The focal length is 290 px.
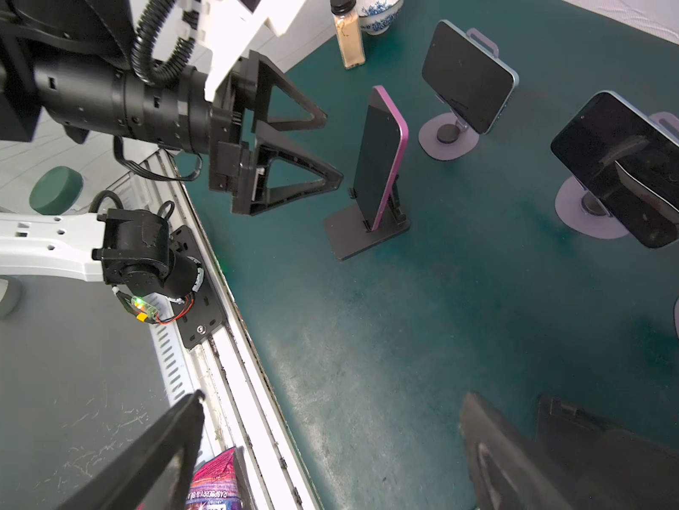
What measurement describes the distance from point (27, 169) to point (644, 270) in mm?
944

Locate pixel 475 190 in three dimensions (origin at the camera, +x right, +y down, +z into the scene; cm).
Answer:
(19.0, -8.6, 40.6)

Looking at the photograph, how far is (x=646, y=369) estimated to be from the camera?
29.5 cm

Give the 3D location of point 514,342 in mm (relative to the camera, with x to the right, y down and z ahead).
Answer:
(195, 91, 330)

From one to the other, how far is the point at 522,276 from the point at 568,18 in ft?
1.46

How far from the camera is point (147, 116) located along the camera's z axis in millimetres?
194

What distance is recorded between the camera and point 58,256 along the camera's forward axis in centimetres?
29.8

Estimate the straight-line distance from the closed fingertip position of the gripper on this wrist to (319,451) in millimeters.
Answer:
291

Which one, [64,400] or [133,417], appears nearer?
[133,417]

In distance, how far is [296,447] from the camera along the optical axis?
34.9 cm

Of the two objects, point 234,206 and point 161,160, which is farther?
point 161,160

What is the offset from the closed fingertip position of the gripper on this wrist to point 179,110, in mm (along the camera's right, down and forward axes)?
(-109, -143, 101)

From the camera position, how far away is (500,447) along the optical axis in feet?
0.24

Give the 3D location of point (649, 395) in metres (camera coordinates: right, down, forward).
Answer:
(0.298, 0.127, 0.288)

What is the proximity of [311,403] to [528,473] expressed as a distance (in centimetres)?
32.8

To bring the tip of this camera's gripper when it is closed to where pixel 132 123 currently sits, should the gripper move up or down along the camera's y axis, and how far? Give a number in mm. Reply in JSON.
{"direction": "up", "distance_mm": 134}

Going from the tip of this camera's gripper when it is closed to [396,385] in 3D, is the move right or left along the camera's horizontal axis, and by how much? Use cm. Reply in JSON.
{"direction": "right", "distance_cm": 7.0}

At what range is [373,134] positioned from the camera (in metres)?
0.30

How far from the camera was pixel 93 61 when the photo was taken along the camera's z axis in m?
0.18

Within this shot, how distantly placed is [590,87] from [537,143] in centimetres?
11.9

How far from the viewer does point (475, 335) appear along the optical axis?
1.121ft

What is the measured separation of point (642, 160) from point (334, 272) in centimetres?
34.0

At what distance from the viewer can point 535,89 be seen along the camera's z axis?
441 mm

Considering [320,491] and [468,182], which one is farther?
[468,182]

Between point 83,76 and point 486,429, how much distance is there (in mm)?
273

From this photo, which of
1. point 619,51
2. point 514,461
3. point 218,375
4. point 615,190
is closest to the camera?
point 514,461

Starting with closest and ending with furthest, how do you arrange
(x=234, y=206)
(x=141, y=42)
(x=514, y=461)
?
(x=514, y=461), (x=141, y=42), (x=234, y=206)
